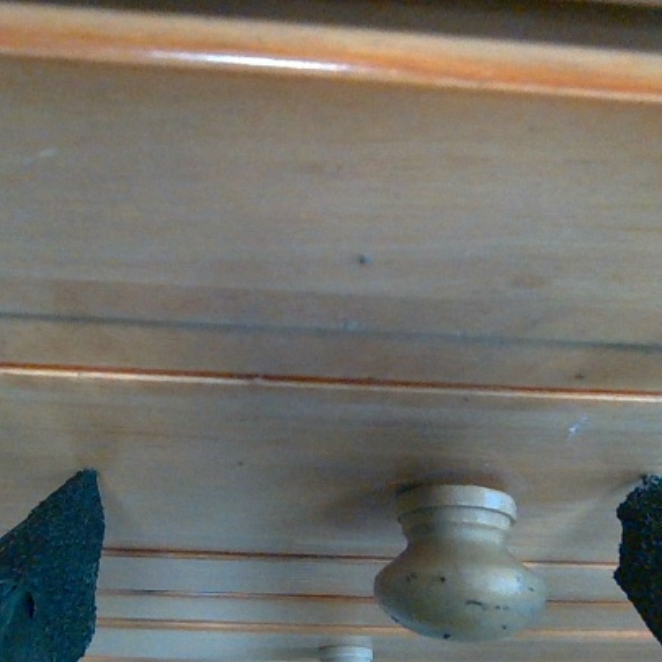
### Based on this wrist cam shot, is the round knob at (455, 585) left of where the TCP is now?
No.

